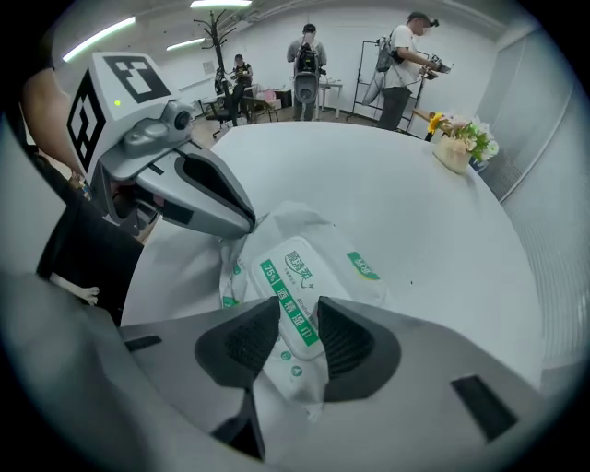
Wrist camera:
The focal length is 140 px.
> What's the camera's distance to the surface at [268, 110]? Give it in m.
About 2.022 meters.
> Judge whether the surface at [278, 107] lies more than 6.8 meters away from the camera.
No
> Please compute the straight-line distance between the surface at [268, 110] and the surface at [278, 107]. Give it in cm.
228.1 centimeters
